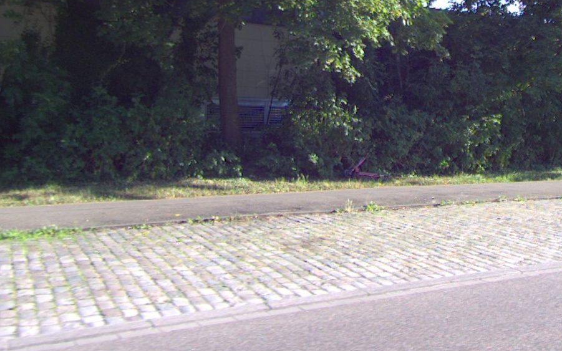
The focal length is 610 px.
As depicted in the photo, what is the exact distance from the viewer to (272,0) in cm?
1153

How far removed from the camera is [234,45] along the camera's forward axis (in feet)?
57.3

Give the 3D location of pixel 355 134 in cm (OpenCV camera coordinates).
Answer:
(181, -94, 1478)

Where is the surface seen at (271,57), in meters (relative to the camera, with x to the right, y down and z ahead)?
(-0.30, -3.82, 20.44)

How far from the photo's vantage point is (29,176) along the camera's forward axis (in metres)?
13.1

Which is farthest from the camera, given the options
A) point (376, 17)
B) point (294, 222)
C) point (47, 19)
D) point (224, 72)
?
point (47, 19)

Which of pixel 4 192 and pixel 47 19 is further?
pixel 47 19

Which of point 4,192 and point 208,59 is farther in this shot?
point 208,59

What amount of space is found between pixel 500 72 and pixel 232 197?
10.1m

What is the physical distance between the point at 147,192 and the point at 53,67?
430cm

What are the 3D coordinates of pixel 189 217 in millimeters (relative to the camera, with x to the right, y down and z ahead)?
(-1386, 599, 9683)

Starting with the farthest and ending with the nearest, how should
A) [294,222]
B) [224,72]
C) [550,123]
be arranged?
1. [550,123]
2. [224,72]
3. [294,222]

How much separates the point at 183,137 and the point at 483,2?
41.9 feet

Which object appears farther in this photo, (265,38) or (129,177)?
(265,38)

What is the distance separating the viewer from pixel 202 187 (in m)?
12.8

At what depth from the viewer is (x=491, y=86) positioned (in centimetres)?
1742

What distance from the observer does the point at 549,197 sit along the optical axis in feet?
40.1

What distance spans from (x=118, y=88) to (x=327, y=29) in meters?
8.48

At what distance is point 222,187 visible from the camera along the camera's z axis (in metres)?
12.8

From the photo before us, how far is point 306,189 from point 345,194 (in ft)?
3.47

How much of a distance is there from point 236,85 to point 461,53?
8043 mm

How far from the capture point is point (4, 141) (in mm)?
14208

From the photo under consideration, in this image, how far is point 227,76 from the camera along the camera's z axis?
16241 mm
